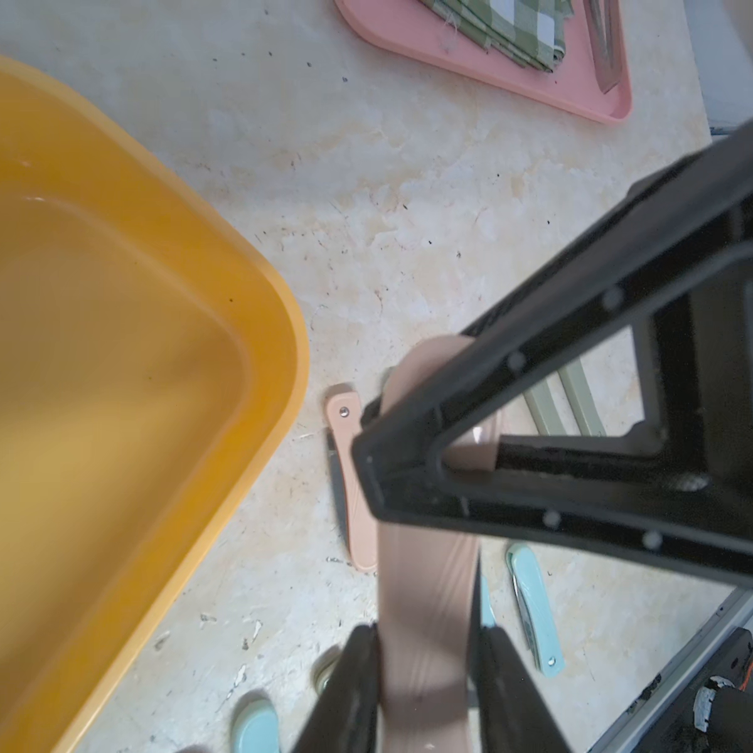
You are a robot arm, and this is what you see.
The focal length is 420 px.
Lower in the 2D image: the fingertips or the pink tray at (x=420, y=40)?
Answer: In the 2D image, the fingertips appear lower than the pink tray at (x=420, y=40).
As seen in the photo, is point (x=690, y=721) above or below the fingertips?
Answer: In the photo, point (x=690, y=721) is below the fingertips.
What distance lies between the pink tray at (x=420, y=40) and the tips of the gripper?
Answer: Estimated at 356 mm.
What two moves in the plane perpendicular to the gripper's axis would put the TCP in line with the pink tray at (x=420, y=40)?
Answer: You'd move 7 mm to the right and 163 mm up.
